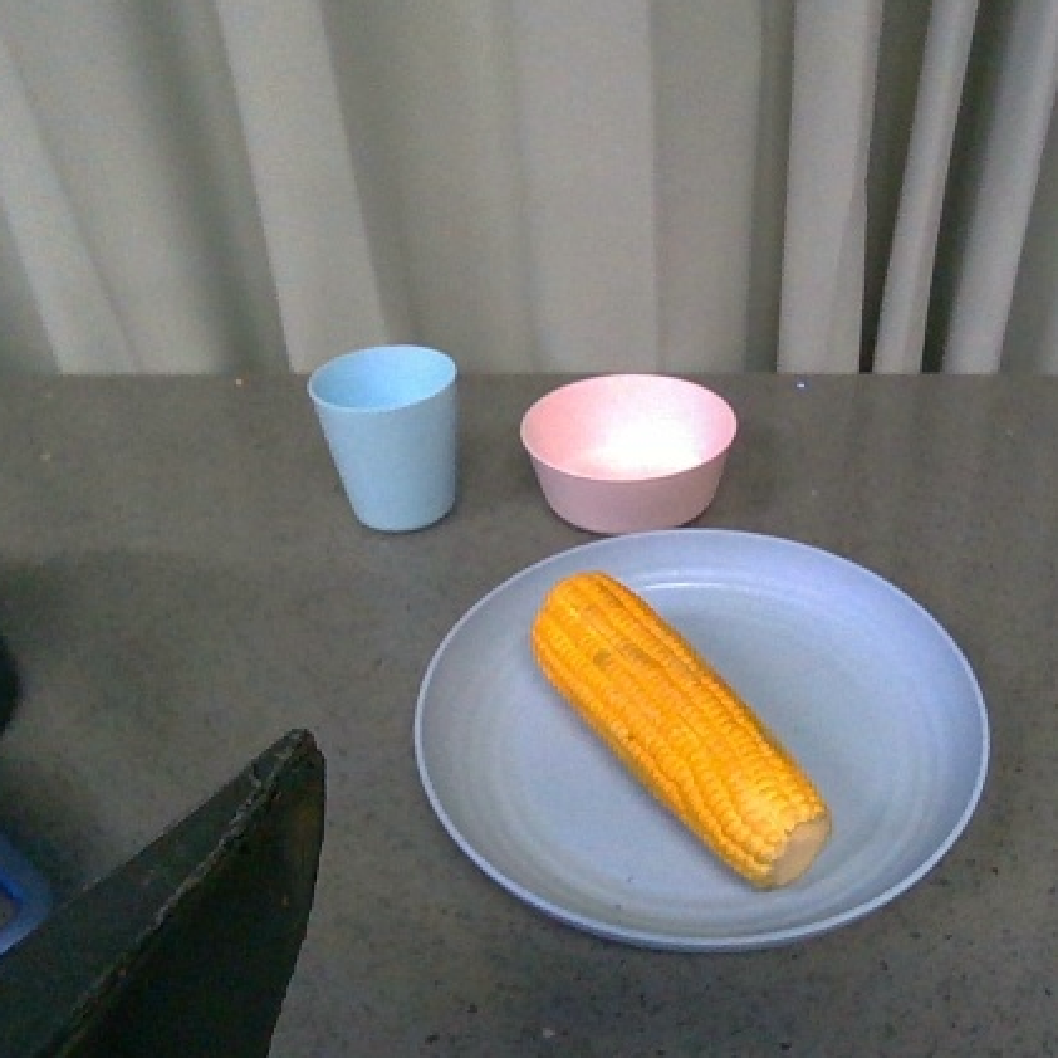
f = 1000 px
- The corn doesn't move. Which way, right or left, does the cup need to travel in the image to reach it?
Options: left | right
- right
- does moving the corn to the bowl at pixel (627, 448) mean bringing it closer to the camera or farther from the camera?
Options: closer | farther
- farther
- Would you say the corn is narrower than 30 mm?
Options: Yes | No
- No
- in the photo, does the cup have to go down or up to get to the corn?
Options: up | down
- down
